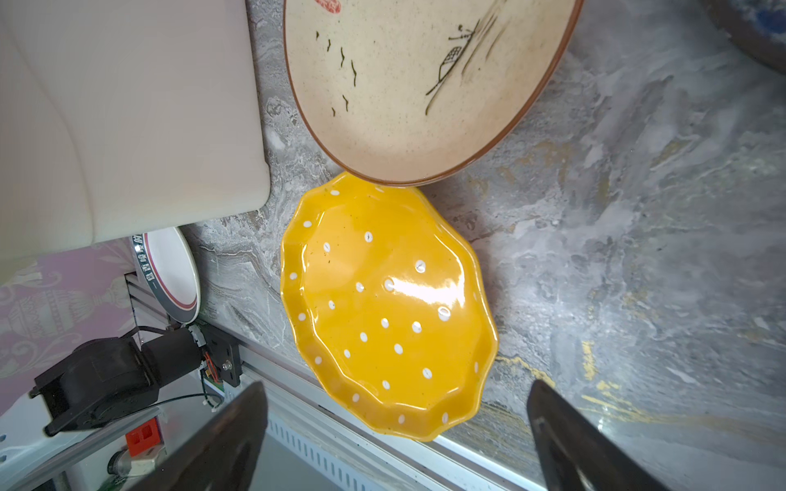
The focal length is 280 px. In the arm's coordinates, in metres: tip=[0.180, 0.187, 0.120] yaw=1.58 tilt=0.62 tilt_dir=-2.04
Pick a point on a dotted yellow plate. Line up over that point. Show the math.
Dotted yellow plate: pixel (383, 295)
Spot straight below the gripper: (473, 298)
Gap right in the picture ≈ -0.072 m
Gap up in the picture ≈ -0.017 m
Picture right, in the arm's axes = (cos(yaw), sin(yaw)) = (cos(1.58), sin(1.58)) = (-0.009, 1.000)
Picture up, in the arm's axes = (-sin(yaw), cos(yaw)) = (-1.000, -0.009)
Move = gap right * picture right + gap up * picture up = -0.072 * (-0.009, 1.000) + (-0.017) * (-1.000, -0.009) = (0.018, -0.072) m
New position = tip + move = (0.180, 0.187) + (0.018, -0.072) = (0.198, 0.115) m
Length of the move = sqrt(0.018^2 + (-0.072)^2) = 0.074 m
Lined up already (within 0.02 m)? 0.074 >= 0.02, so no
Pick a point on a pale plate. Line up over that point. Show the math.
Pale plate: pixel (416, 79)
Spot straight below the gripper: (473, 298)
Gap right in the picture ≈ -0.044 m
Gap up in the picture ≈ 0.126 m
Picture right, in the arm's axes = (cos(yaw), sin(yaw)) = (cos(1.58), sin(1.58)) = (-0.009, 1.000)
Picture up, in the arm's axes = (-sin(yaw), cos(yaw)) = (-1.000, -0.009)
Move = gap right * picture right + gap up * picture up = -0.044 * (-0.009, 1.000) + 0.126 * (-1.000, -0.009) = (-0.126, -0.045) m
New position = tip + move = (0.180, 0.187) + (-0.126, -0.045) = (0.054, 0.142) m
Length of the move = sqrt((-0.126)^2 + (-0.045)^2) = 0.134 m
Lined up already (within 0.02 m)? 0.134 >= 0.02, so no
